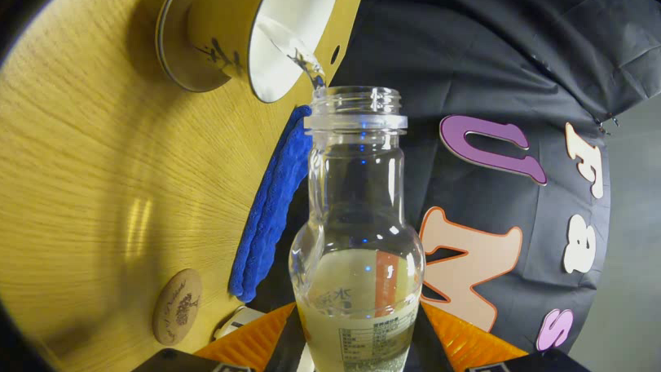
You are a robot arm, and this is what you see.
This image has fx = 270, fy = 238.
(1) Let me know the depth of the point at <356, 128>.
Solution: 0.085 m
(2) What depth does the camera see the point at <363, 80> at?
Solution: 0.740 m
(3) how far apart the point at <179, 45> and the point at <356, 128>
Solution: 0.100 m
